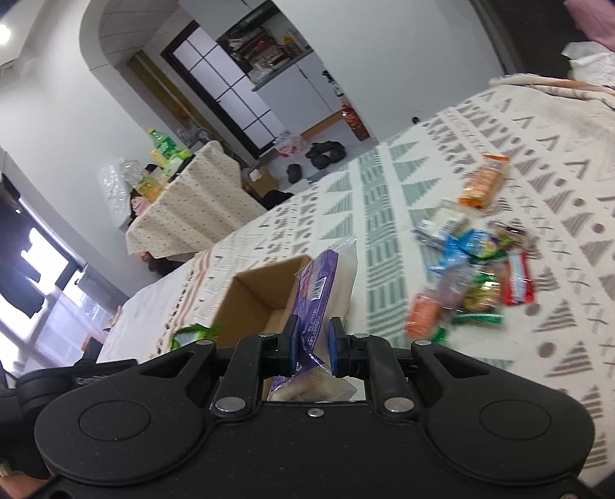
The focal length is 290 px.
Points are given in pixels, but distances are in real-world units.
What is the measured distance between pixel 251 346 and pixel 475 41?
68.31 inches

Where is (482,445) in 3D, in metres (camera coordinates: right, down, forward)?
(0.032, 0.037, 0.038)

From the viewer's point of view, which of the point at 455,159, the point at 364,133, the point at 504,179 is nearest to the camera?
the point at 504,179

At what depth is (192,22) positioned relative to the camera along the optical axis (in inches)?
86.38

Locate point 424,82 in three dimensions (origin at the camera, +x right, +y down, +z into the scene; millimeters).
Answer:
(594, -922, 1271)

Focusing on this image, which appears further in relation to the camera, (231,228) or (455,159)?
(231,228)

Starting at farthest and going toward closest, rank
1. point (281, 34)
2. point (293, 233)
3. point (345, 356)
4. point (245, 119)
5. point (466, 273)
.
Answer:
1. point (245, 119)
2. point (281, 34)
3. point (293, 233)
4. point (466, 273)
5. point (345, 356)

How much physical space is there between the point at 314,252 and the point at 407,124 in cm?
131.1

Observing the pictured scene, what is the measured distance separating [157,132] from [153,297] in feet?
2.292

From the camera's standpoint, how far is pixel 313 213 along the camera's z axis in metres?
0.640

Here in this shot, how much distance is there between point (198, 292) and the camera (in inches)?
29.85

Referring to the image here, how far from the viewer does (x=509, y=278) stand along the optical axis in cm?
23.8

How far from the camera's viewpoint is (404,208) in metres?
0.444

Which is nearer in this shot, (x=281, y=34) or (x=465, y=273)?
(x=465, y=273)

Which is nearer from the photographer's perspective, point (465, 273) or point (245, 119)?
point (465, 273)

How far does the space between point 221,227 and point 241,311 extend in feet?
2.396

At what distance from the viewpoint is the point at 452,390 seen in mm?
58

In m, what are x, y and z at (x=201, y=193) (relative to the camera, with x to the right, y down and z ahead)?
(-0.411, -0.217, 0.968)

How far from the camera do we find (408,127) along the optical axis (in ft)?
4.849

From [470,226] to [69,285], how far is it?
316.2cm

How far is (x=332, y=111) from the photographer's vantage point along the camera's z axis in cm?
251.8

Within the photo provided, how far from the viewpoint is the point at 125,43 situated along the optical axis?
186.4cm

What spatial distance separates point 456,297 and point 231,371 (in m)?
0.237
